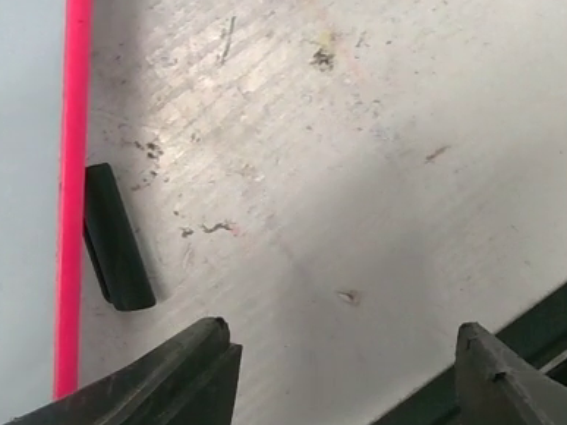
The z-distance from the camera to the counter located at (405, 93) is 0.183 m.
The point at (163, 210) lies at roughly 0.190 m from the camera.
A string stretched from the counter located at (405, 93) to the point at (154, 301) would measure 0.095 m.
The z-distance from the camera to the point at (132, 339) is 0.195 m.
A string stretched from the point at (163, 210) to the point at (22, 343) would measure 0.059 m.
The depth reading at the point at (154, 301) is 0.190 m.
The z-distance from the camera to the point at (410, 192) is 0.187 m.
